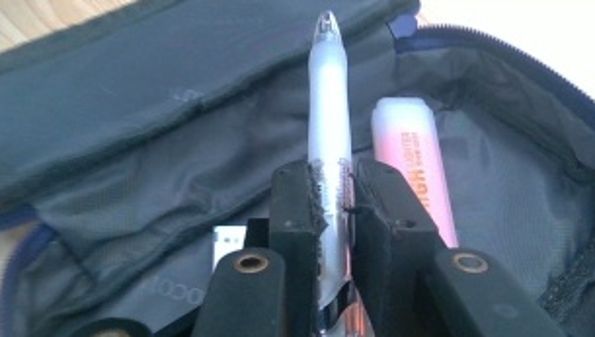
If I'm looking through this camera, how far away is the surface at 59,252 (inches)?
The depth is 5.6 inches.
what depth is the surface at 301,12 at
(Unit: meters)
About 0.187 meters from the camera.
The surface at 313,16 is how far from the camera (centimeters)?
About 18.3 centimeters from the camera.
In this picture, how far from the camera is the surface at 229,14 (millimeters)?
About 195 millimeters from the camera.
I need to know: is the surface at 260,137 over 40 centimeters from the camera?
No.
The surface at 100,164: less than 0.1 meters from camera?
No.
